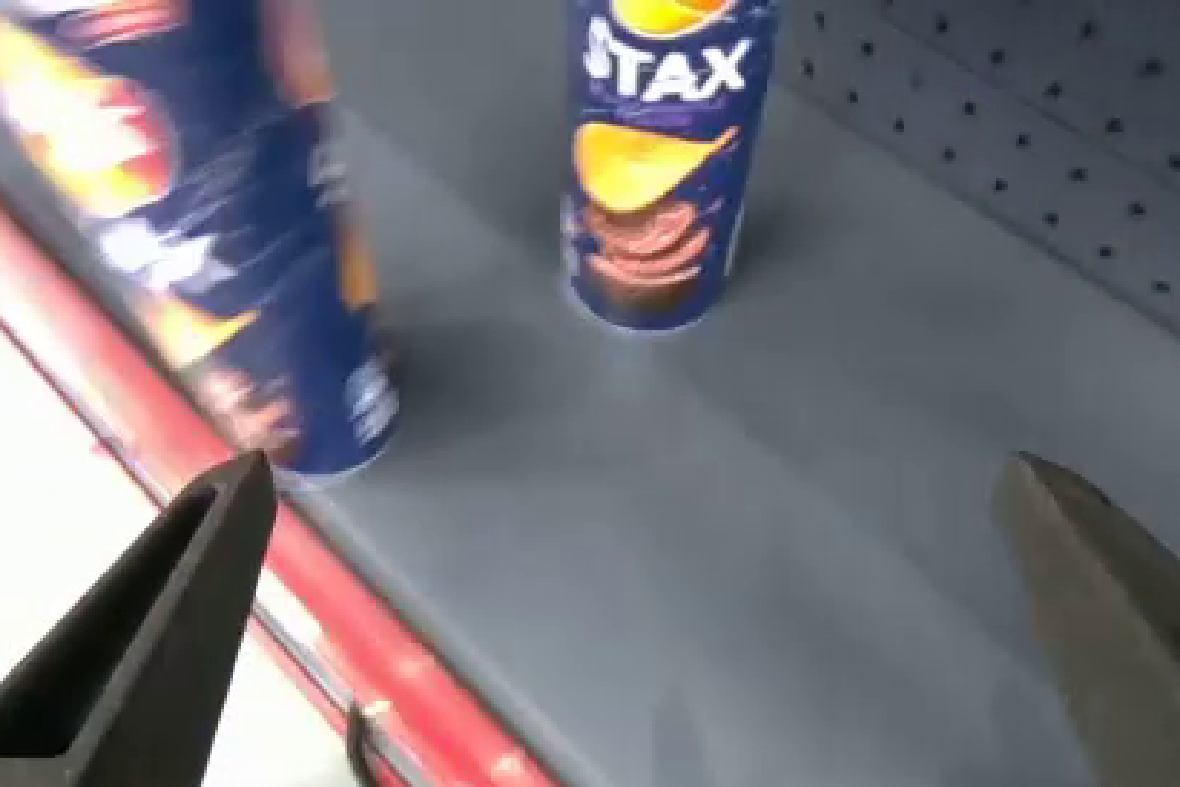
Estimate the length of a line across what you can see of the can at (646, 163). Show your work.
Physical size ≈ 5.5 cm
Endpoints: (574, 161), (749, 166)
Size in pixels = √((749 − 574)² + (166 − 161)²) = 175 px
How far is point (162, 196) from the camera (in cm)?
20.7
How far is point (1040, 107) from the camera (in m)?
0.357
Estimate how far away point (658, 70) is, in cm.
25.3
